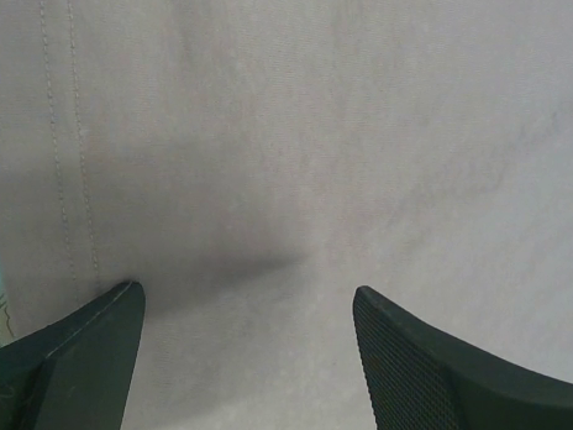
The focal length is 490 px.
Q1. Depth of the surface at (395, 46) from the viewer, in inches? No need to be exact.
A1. The surface at (395, 46) sits about 7 inches away.

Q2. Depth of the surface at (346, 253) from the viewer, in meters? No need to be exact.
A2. Maybe 0.18 meters.

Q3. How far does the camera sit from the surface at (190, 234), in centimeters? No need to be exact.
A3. The camera is 15 centimeters from the surface at (190, 234).

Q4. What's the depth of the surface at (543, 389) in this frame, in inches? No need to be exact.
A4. Somewhere near 3 inches.

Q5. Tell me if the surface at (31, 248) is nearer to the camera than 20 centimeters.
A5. Yes

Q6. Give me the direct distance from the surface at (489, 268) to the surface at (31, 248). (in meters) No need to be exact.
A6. Best guess: 0.19 meters.

